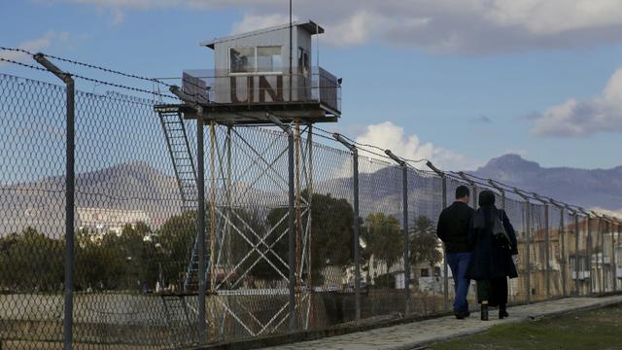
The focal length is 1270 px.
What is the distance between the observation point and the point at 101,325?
9.88 metres

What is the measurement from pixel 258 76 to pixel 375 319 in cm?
2184

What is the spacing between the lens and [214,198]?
41.2 feet

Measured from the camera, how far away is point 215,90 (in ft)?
121

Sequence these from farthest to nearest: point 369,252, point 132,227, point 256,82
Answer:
point 256,82
point 369,252
point 132,227

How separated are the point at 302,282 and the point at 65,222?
5.67 meters

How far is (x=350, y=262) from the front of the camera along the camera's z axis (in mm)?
15828

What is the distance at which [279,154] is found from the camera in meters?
14.0

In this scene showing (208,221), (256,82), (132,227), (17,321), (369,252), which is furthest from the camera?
(256,82)

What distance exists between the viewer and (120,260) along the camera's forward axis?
10.2 meters

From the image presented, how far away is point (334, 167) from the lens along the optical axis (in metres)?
15.4

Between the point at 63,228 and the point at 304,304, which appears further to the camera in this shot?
the point at 304,304

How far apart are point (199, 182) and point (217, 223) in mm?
1388

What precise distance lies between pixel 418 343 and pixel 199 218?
8.96ft

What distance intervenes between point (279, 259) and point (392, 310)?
3008 millimetres

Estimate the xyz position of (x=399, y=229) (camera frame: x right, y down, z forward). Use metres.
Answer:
(1.25, 0.77, 17.77)

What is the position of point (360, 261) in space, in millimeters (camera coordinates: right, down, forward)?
(617, 1081, 15906)

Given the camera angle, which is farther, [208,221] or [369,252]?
[369,252]

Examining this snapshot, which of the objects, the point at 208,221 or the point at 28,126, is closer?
the point at 28,126

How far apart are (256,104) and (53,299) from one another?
88.0 ft

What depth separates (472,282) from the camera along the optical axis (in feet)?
73.5

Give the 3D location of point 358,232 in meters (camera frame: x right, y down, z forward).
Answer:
(0.58, 0.72, 15.68)

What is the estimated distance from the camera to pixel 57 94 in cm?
941
